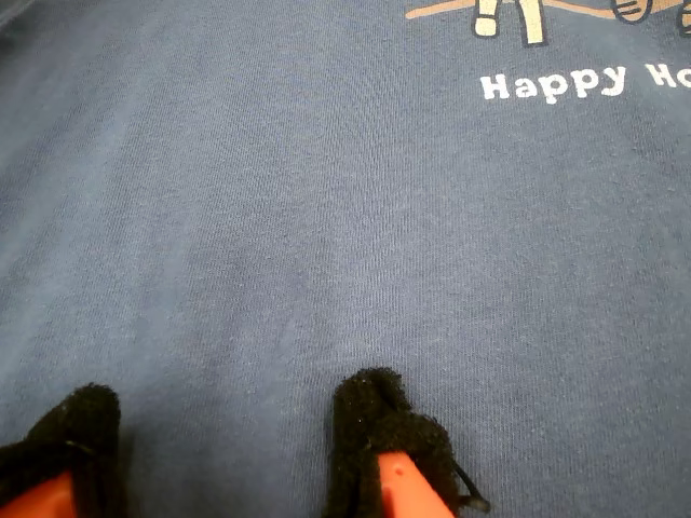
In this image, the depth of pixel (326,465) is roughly 0.088 meters.
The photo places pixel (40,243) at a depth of 0.113 meters.
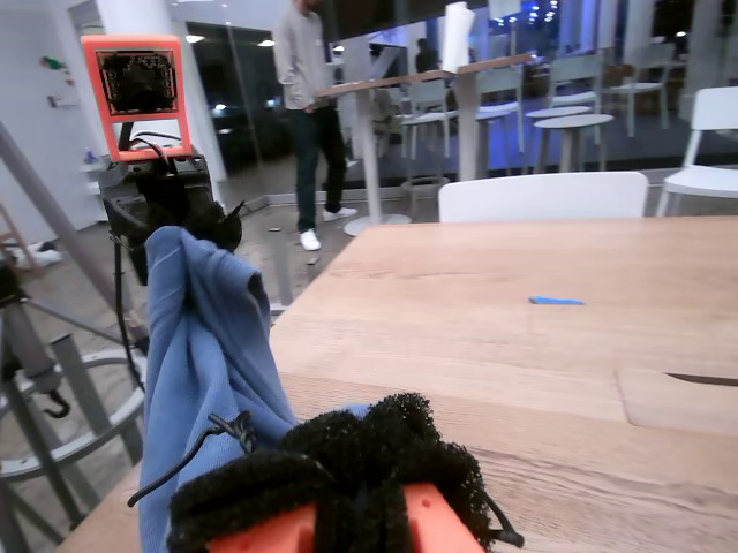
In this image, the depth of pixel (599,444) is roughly 0.373 meters.
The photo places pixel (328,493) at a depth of 0.078 meters.
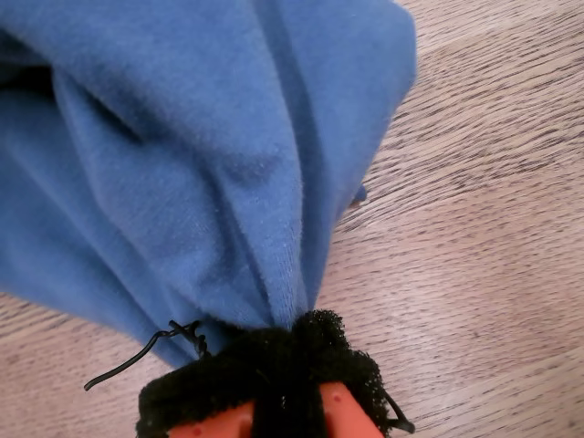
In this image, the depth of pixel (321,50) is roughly 0.136 meters.
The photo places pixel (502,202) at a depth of 0.137 meters.
